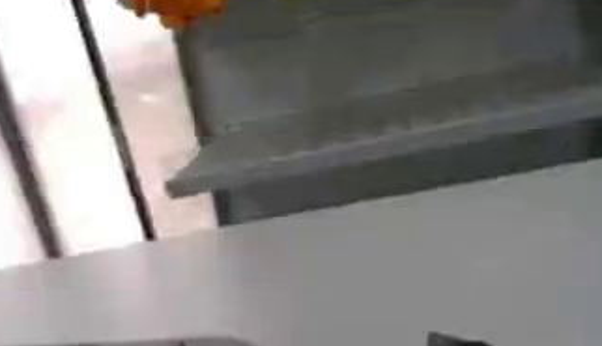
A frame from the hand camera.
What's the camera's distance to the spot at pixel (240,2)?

148.4 centimeters

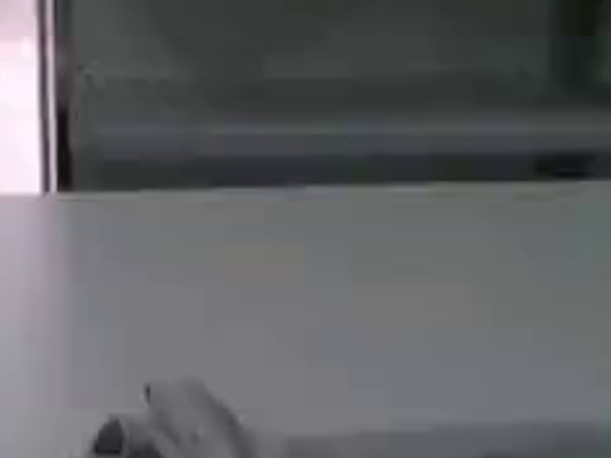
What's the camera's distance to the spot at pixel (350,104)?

141.5 centimeters

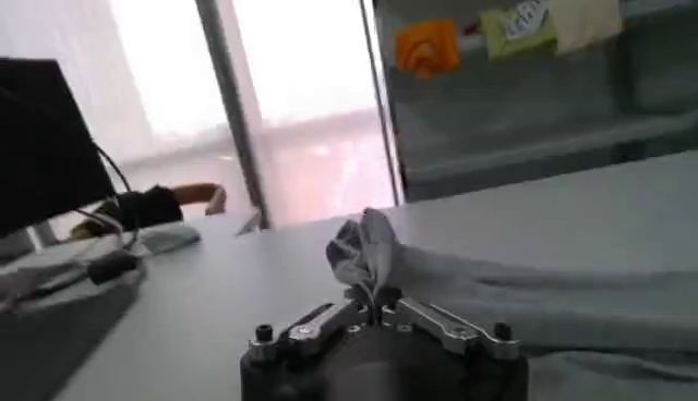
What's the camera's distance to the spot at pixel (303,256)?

50.9 centimeters

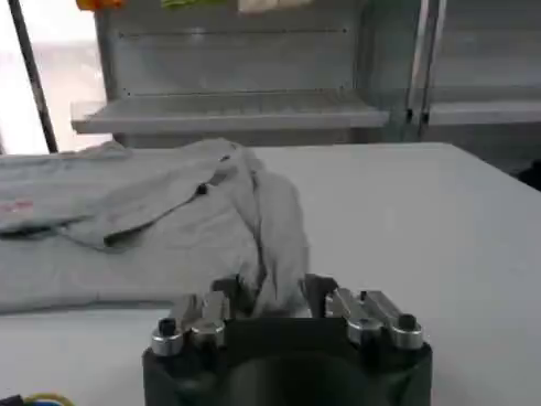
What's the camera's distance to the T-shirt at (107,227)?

29.9 centimeters

